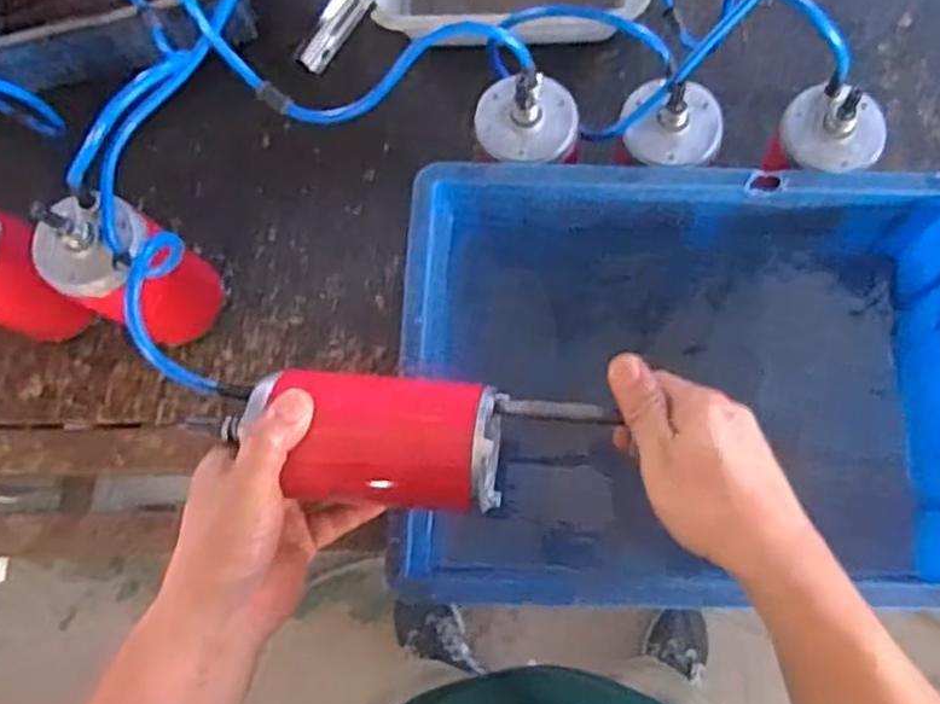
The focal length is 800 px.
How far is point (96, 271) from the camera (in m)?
0.579
